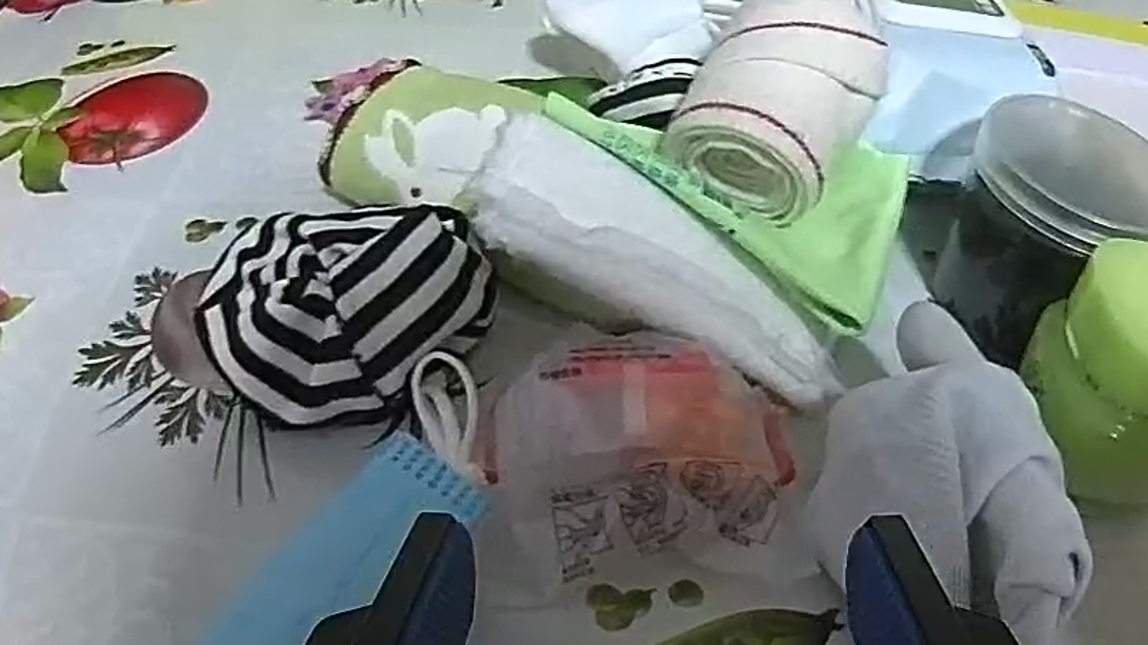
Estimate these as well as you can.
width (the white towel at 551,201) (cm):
3
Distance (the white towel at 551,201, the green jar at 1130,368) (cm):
14
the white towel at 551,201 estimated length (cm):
10
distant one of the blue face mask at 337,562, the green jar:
green jar
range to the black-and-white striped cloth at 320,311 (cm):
20
